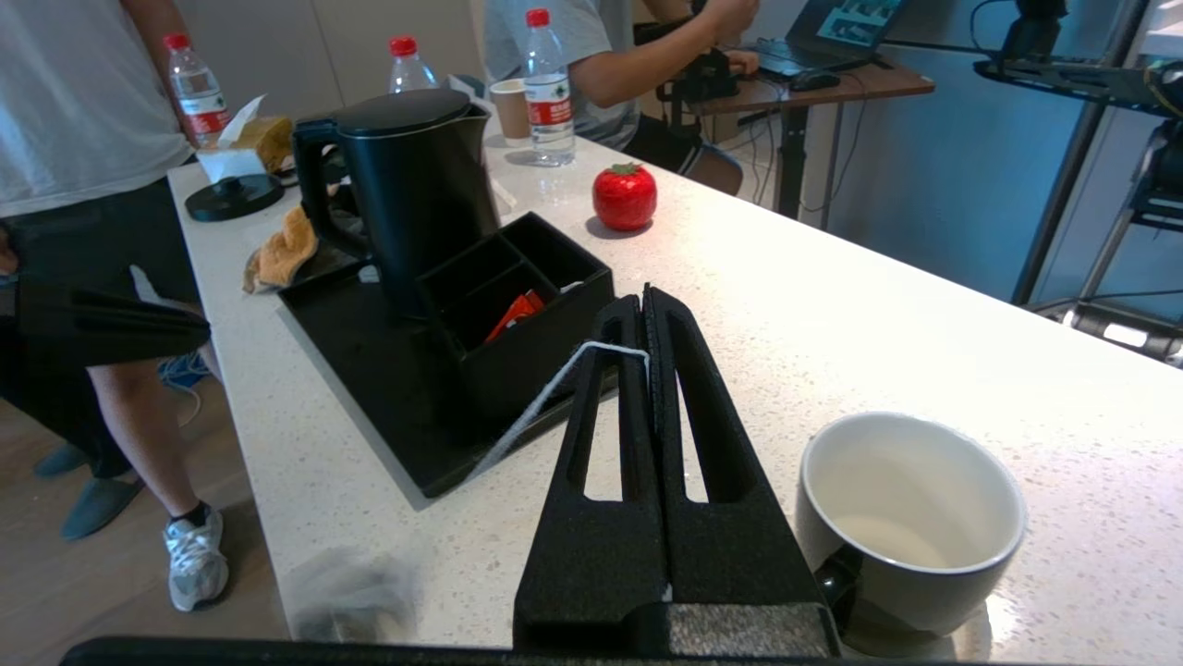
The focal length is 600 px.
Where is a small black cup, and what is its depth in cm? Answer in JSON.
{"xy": [911, 519], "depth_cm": 29.8}
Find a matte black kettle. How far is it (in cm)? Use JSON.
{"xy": [406, 186], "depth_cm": 51.2}
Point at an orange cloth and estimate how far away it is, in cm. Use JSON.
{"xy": [281, 249], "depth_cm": 70.5}
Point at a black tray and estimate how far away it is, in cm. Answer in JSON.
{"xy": [369, 399], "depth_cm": 50.0}
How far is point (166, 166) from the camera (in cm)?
115.9
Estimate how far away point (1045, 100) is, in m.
1.300
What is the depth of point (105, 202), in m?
1.103
